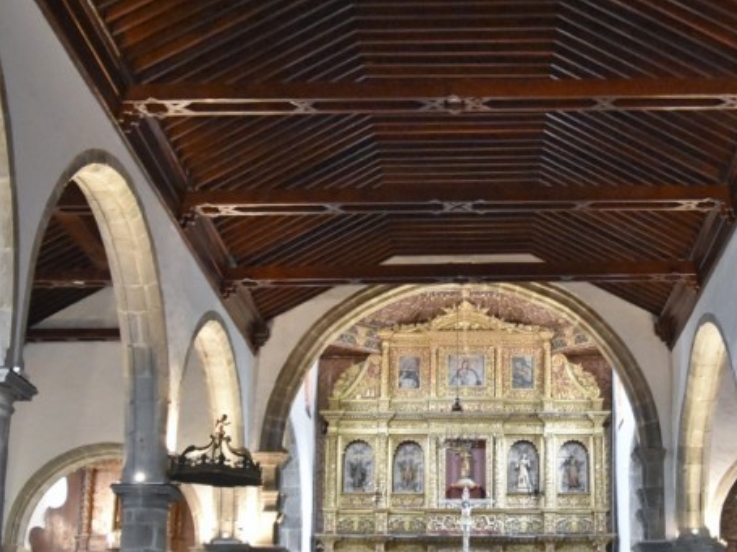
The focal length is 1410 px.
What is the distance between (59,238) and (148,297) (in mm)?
3529

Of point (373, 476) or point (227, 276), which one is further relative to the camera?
point (373, 476)

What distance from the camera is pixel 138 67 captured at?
11.9 metres

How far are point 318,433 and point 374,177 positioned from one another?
12.1 metres

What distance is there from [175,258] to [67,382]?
535cm

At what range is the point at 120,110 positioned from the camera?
11.8 metres

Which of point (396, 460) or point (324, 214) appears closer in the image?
point (324, 214)

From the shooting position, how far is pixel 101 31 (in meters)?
11.0

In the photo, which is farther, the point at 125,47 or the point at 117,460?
the point at 117,460

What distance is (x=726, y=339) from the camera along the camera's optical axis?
1464 cm

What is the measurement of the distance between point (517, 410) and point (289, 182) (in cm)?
1289

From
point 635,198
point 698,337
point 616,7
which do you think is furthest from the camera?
point 698,337

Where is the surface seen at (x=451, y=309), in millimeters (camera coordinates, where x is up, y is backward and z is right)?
(-673, -27974, 1638)

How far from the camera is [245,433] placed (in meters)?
18.1

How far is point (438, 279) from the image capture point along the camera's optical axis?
58.2 ft

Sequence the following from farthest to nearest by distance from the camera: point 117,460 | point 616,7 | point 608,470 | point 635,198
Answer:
point 608,470 > point 117,460 > point 635,198 > point 616,7

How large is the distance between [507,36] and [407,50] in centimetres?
98

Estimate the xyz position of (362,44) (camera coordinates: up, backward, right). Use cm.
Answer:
(206, -1267, -5)

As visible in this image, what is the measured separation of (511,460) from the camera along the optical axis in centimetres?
2720

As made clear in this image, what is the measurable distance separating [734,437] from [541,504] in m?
8.81

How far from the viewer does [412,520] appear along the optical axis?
26.8 m

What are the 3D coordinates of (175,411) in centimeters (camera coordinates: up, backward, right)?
(-133, -1405, -186)

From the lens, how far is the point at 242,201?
14147mm
